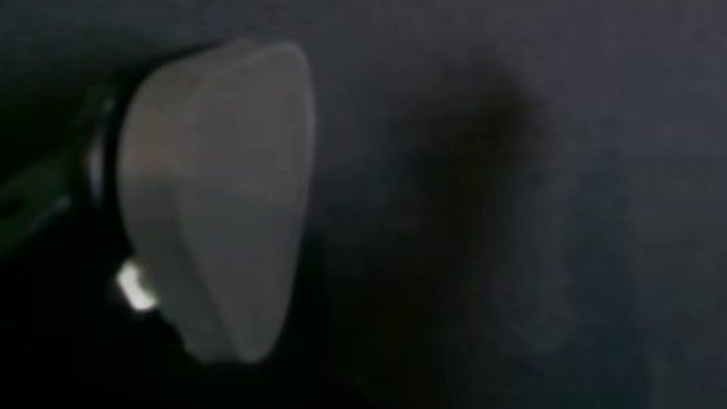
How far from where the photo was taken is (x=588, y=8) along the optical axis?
6.40 inches

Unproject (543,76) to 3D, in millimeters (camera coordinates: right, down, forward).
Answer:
(42, -30, 165)

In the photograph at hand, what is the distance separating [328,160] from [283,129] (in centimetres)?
6.8

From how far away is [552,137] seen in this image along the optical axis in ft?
0.550

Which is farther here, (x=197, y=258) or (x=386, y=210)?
(x=386, y=210)

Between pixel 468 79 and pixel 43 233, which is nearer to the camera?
pixel 43 233

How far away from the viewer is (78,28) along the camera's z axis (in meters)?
0.154

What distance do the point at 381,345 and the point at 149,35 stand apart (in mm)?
82

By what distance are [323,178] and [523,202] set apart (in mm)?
46

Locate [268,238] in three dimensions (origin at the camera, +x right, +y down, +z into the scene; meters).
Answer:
(-0.011, 0.004, 0.092)

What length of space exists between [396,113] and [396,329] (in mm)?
50

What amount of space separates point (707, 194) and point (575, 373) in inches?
2.27

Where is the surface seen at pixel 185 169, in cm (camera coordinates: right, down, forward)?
(-1.6, -0.3, 7.3)

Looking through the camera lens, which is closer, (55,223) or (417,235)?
(55,223)

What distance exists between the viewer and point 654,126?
6.70 inches

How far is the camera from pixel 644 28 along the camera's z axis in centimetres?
16.5

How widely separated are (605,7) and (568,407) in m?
0.100

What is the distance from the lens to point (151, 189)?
2.84 inches

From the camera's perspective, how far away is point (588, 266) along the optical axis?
175 mm

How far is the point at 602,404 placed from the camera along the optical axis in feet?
0.599

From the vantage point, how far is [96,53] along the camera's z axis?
0.155 metres
